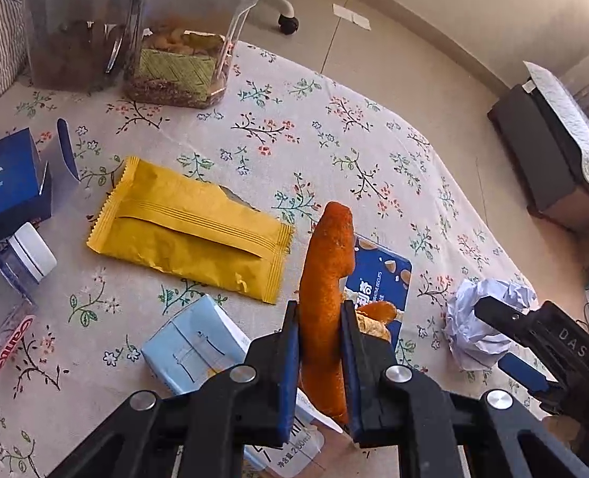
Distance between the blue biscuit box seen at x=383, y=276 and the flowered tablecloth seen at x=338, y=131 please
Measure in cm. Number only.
16.0
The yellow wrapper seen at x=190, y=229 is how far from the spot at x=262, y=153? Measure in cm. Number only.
10.0
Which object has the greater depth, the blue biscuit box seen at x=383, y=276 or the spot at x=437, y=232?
spot at x=437, y=232
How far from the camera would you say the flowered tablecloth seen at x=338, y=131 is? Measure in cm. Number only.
31.7
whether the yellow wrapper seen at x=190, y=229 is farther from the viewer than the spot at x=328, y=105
No
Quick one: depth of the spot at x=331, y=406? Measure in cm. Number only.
10.6
